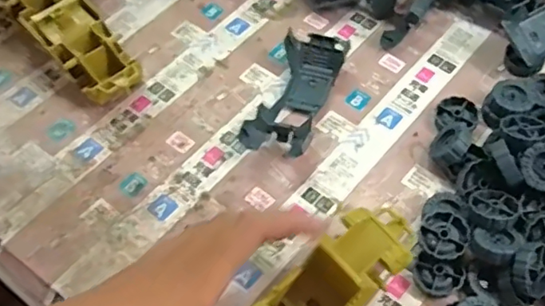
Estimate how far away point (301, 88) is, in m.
0.472
